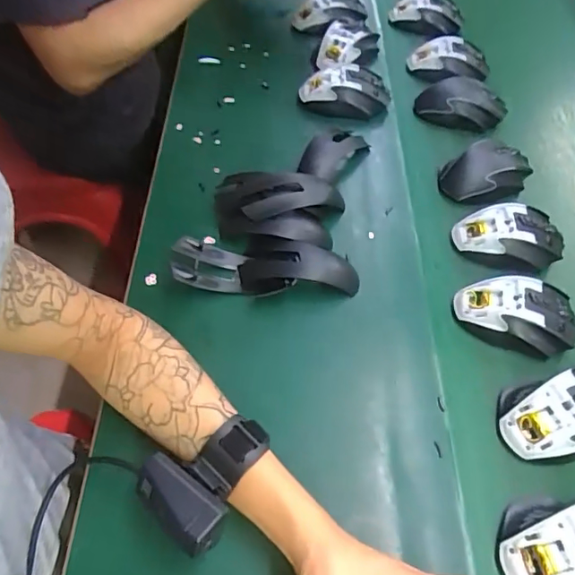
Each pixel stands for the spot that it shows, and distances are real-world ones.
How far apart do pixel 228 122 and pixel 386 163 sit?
0.22m

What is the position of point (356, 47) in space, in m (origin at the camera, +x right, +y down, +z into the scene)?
(0.098, -0.339, 0.714)

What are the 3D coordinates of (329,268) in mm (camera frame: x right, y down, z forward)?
(41, -19, 498)

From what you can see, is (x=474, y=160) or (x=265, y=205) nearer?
(x=265, y=205)

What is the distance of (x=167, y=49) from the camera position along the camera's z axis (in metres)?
0.70

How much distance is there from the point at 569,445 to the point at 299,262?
0.28m

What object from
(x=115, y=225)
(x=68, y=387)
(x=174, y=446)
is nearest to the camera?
(x=174, y=446)

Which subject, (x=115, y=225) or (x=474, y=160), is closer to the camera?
(x=474, y=160)

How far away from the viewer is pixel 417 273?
0.54 meters

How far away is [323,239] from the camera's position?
1.748ft

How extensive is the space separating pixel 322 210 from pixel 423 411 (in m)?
0.24

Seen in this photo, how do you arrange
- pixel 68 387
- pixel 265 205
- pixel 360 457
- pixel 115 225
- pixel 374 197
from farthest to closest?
1. pixel 68 387
2. pixel 115 225
3. pixel 374 197
4. pixel 265 205
5. pixel 360 457

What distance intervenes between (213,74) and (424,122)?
30.7cm

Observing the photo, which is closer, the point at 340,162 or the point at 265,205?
the point at 265,205

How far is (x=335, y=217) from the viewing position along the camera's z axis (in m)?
0.57

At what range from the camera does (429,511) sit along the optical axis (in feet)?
1.31

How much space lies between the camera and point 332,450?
42.2 cm

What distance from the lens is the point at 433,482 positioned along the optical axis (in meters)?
0.41

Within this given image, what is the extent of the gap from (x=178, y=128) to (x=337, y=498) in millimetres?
484

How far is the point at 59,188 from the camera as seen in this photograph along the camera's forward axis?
96.5cm

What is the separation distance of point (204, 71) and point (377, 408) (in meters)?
0.55

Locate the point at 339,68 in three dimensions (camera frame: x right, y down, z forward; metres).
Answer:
(0.070, -0.293, 0.676)

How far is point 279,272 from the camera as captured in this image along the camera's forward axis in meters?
0.49
